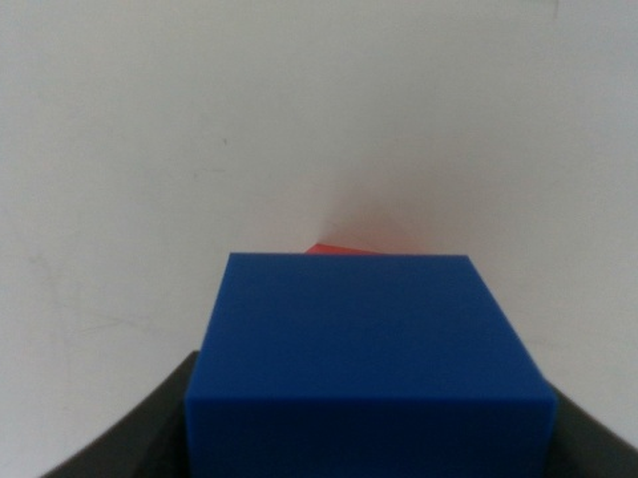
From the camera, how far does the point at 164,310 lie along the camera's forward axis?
9.69 inches

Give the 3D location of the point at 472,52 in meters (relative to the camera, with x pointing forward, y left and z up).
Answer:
(0.230, -0.059, 0.071)

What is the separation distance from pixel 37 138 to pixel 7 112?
1.6 cm

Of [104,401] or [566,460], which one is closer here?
[566,460]

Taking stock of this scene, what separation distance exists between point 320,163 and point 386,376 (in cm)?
14.2

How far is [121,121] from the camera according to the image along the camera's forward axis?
238 mm

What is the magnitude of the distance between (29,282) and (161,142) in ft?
0.260

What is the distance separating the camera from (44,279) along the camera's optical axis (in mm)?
247

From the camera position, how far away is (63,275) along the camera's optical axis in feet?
0.807

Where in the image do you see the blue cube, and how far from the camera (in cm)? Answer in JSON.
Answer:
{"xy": [367, 352], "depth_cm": 11.3}

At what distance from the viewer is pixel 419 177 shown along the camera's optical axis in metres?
0.238

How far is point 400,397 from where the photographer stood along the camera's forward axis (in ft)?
0.332

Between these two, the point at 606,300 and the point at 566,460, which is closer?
the point at 566,460

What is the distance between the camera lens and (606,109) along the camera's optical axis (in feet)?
0.765

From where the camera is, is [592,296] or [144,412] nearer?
[144,412]

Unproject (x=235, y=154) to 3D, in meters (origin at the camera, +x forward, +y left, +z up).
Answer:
(0.238, 0.033, 0.033)

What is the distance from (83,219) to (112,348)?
0.054m

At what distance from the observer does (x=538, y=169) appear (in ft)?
0.782
